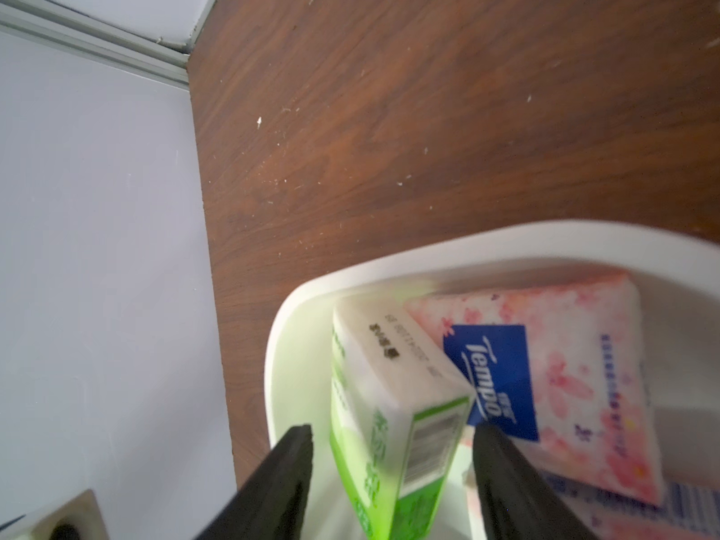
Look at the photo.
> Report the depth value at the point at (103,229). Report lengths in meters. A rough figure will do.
roughly 0.38 meters
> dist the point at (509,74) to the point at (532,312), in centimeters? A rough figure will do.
roughly 9 centimeters
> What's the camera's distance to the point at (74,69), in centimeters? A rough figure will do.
roughly 38 centimeters
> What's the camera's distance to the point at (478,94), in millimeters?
roughly 126 millimeters
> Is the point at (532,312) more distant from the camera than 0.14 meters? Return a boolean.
false
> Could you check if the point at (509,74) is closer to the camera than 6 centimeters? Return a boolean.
false
